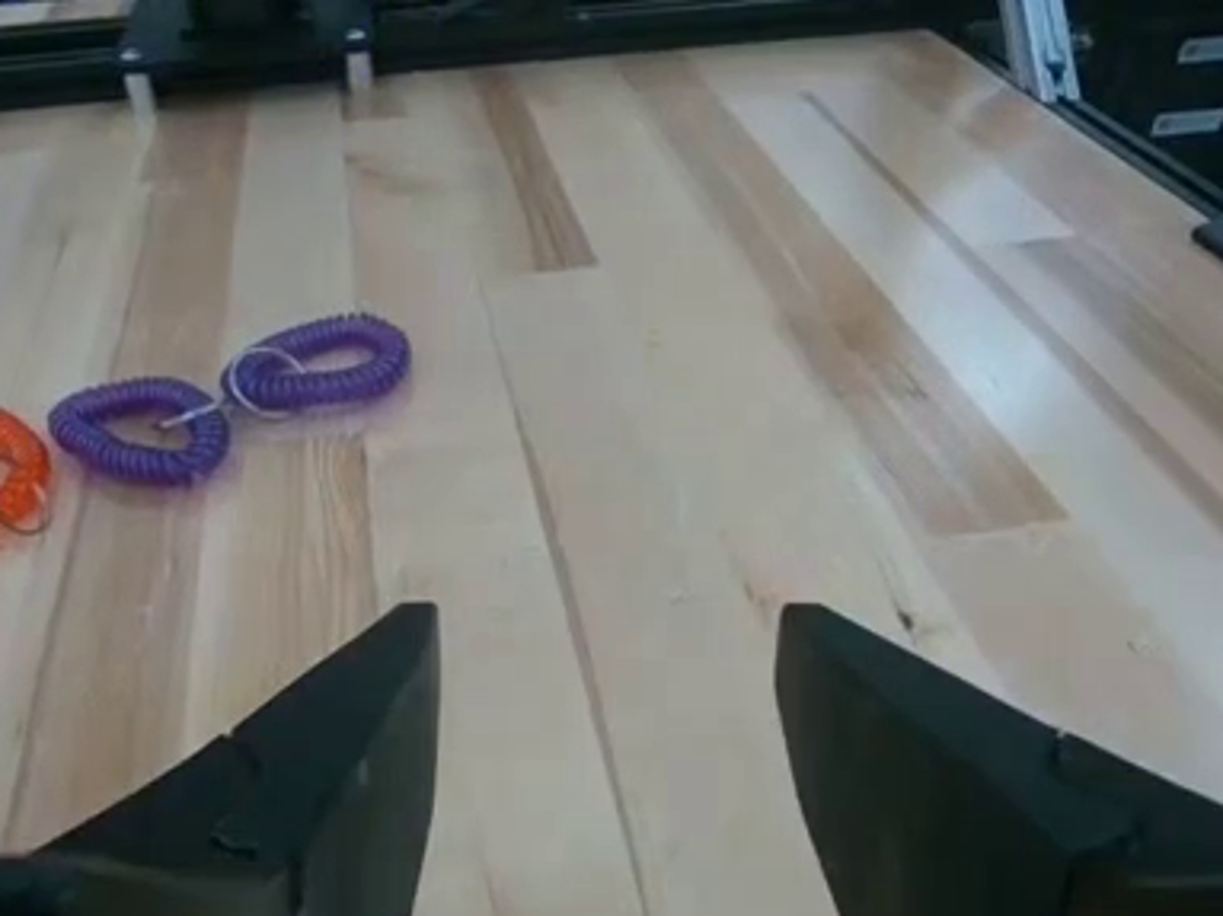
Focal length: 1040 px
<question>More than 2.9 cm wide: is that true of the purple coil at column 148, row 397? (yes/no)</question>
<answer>yes</answer>
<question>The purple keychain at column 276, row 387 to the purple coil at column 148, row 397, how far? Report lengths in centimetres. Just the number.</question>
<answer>3.9</answer>
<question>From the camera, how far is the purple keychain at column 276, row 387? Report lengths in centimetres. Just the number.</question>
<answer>31.4</answer>
